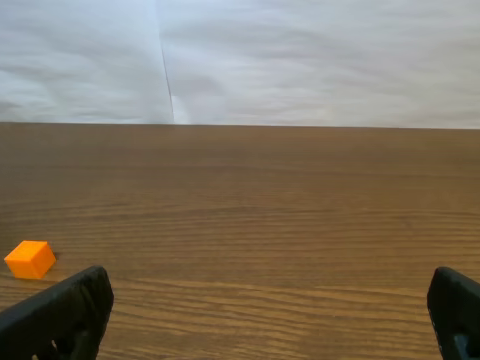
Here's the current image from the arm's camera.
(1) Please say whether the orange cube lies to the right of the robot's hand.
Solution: No.
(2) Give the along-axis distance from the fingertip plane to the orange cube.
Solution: About 0.162 metres.
